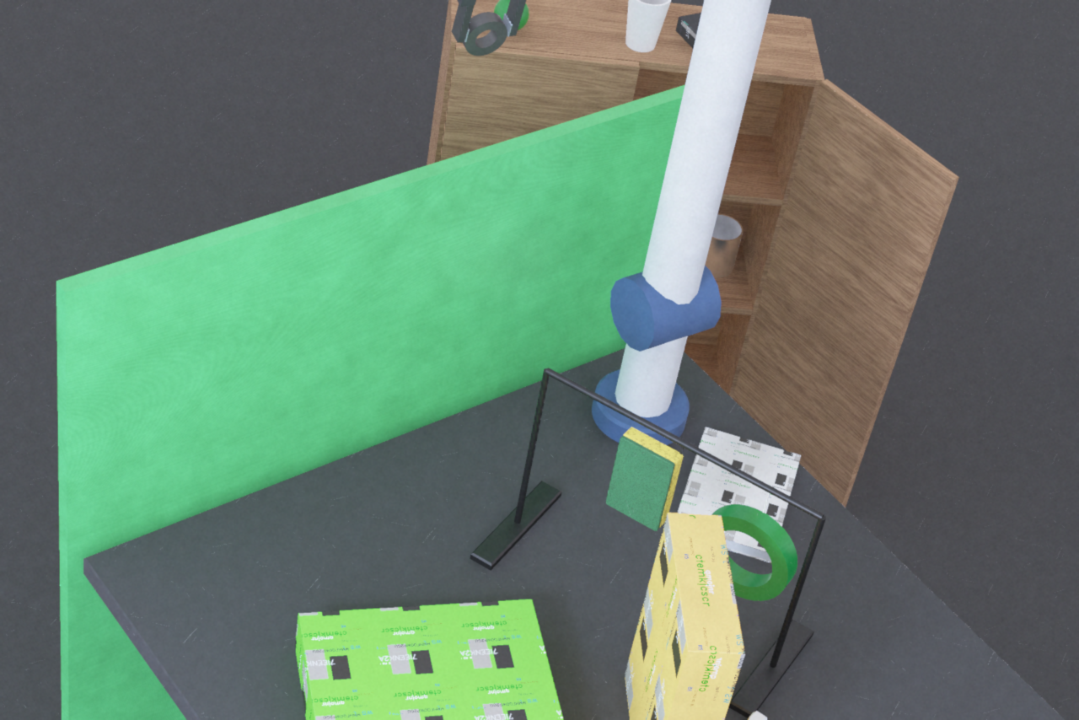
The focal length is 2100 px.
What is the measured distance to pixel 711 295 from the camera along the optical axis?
2.58 metres

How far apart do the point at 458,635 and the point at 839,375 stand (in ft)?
4.68

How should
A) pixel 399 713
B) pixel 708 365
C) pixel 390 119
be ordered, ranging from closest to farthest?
pixel 399 713
pixel 708 365
pixel 390 119

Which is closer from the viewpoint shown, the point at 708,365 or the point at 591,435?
the point at 591,435

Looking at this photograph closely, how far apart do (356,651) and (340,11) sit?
2.65m

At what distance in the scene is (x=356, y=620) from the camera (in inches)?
91.89

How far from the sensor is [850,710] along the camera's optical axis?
2415 millimetres

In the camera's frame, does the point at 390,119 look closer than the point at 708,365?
No

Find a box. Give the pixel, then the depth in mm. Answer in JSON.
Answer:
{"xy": [686, 627], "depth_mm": 2110}

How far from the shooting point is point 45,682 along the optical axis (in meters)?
3.21

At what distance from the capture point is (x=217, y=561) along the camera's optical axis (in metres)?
2.45

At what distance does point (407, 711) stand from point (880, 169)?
1466 mm

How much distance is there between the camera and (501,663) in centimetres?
231.7

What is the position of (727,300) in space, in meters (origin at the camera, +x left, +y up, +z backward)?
(-0.334, 0.105, -3.723)

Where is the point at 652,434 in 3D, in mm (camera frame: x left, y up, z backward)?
(-144, -95, -2670)

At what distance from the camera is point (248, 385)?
8.006ft

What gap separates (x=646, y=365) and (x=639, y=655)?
0.44 meters

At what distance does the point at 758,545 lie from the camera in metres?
2.57
